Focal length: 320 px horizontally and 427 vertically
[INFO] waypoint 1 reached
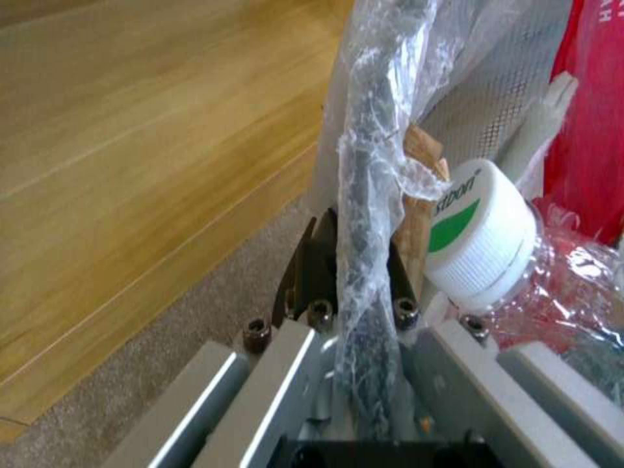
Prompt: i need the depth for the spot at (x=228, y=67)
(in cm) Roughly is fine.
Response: The spot at (x=228, y=67) sits about 41 cm away.

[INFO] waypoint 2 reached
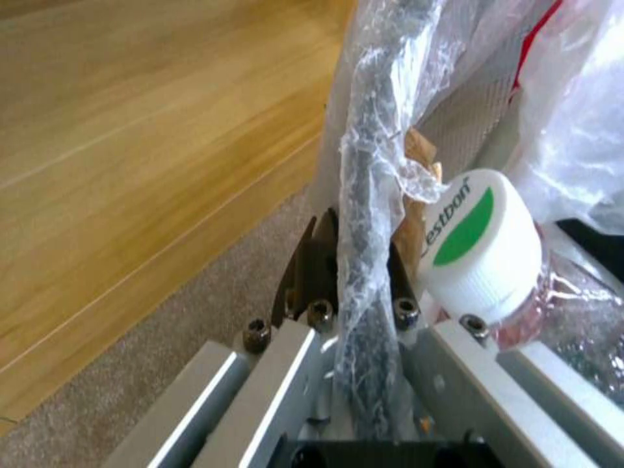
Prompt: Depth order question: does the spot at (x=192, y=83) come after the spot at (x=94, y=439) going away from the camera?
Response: Yes.

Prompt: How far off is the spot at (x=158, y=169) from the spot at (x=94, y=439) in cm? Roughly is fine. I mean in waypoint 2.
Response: I get 21 cm.

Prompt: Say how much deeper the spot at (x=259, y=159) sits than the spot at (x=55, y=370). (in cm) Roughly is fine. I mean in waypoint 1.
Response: 10 cm more distance.

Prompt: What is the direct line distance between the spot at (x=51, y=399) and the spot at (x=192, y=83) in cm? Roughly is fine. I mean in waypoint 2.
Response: Approximately 29 cm.

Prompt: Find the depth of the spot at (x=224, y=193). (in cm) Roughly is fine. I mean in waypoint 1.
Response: Close to 34 cm.

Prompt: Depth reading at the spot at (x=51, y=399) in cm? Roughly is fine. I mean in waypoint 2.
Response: Approximately 30 cm.

